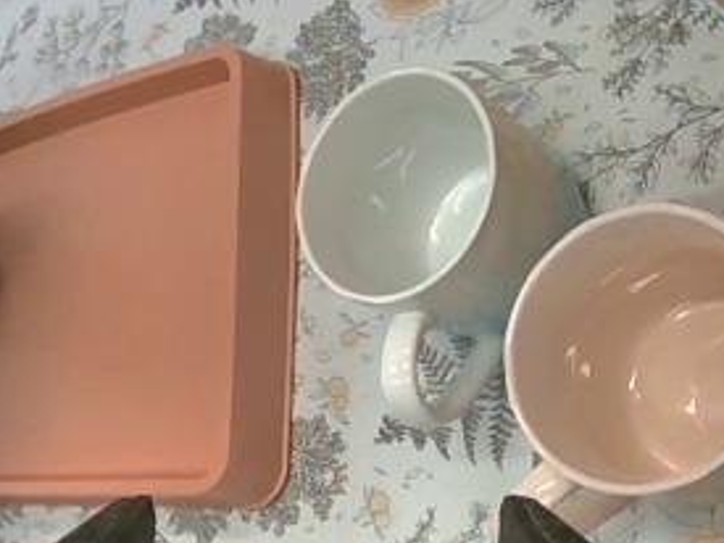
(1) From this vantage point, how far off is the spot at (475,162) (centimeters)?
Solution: About 44.6 centimeters from the camera.
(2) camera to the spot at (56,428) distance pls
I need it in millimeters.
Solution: Roughly 576 millimeters from the viewpoint.
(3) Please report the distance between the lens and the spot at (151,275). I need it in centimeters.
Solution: Its depth is about 55.6 centimeters.
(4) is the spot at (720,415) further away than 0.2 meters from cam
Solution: Yes.
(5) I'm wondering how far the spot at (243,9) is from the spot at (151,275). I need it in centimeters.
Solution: Estimated: 15.5 centimeters.
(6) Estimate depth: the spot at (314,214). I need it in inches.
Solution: Roughly 15.9 inches.
